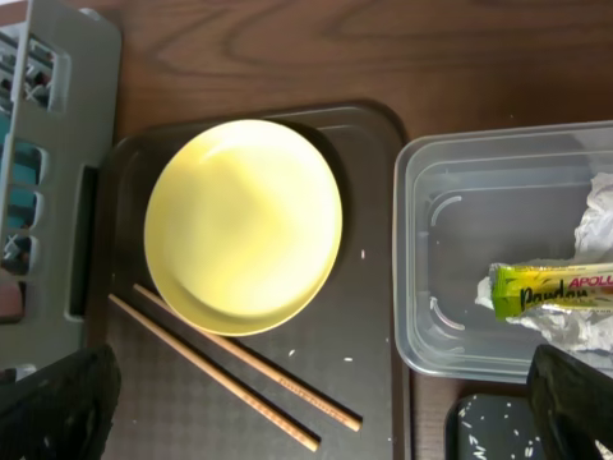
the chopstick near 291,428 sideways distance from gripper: Left: 0.022m
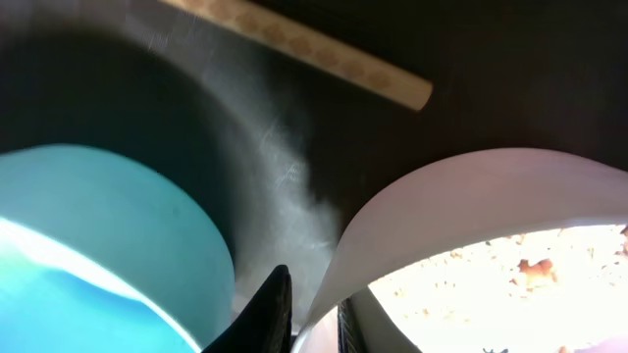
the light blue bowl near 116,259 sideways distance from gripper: Left: 0.044m
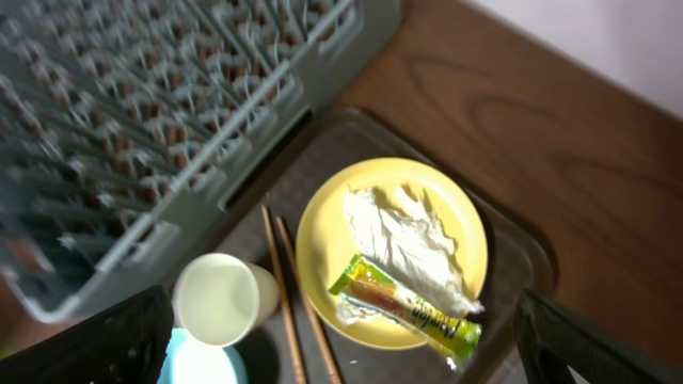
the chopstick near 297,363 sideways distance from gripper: Left: 0.042m
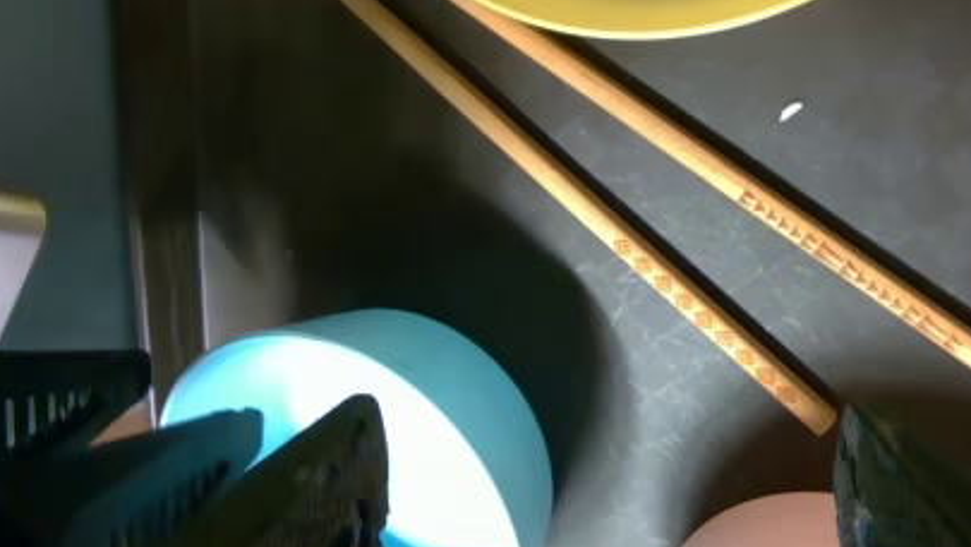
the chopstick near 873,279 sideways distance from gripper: Right: 0.065m
